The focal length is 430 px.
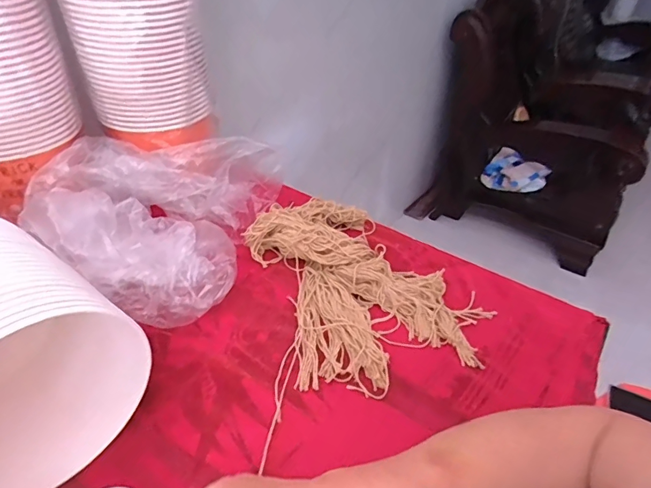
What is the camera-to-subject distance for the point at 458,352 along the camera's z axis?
455 millimetres

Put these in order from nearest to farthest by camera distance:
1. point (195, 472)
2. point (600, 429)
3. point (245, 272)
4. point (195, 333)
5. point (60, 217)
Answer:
point (600, 429) < point (195, 472) < point (60, 217) < point (195, 333) < point (245, 272)

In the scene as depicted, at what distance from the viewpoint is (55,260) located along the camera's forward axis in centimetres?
38.3

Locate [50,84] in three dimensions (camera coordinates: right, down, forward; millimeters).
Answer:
(-339, -196, 525)

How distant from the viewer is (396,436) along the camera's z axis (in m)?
0.390

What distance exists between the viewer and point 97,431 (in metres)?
0.373

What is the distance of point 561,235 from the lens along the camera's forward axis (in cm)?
170.2

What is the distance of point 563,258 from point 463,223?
444 mm

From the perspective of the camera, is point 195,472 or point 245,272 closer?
point 195,472

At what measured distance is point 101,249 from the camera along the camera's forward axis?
1.386 feet

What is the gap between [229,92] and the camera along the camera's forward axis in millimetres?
1815

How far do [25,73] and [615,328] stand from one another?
6.563 ft

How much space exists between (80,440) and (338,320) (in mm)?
265

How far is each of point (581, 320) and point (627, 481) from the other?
0.830 feet

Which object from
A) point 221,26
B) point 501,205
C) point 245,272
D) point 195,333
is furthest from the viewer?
point 501,205

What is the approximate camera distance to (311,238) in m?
0.529

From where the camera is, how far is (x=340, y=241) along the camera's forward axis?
1.761 ft

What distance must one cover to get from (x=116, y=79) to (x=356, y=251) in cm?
38.7

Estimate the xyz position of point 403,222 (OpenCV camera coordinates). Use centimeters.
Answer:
(38.6, -10.7, 209.7)

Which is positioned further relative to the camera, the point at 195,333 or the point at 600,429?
the point at 195,333

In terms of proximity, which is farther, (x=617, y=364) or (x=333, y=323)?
(x=617, y=364)

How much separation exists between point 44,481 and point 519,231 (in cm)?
183.9

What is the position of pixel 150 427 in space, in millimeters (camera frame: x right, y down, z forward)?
(-157, 165, 382)
